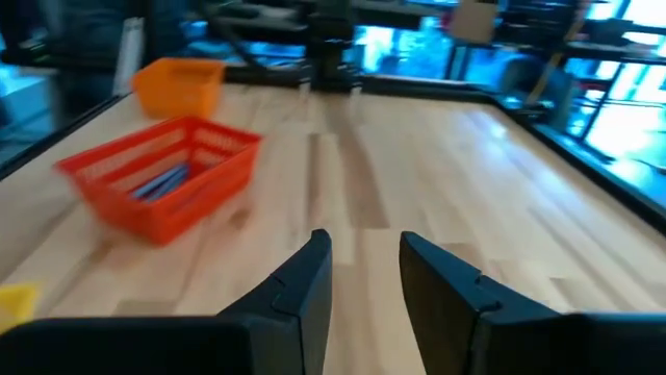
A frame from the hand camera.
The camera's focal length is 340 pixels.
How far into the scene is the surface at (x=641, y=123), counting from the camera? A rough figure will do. 3.62m
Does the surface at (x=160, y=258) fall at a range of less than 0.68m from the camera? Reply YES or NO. YES
